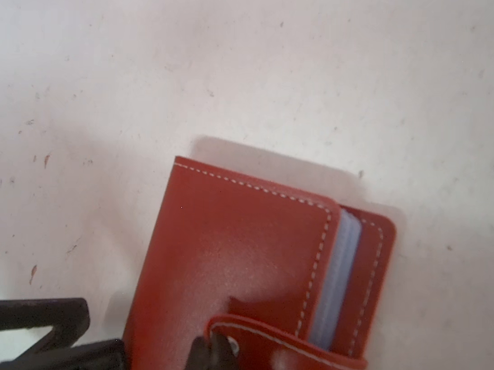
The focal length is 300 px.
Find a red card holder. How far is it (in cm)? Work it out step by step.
Position in the image: (243, 237)
Edges: (134, 298), (364, 360)
Span in the image = √((364 - 134)² + (360 - 298)²) = 238 px
Real span ≈ 8.5 cm
Depth = focal length · real span / span in the image = 300 · 8.5 / 238 = 10.7 cm
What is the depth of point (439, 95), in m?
0.099
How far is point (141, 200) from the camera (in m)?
0.149
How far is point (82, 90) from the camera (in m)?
0.185
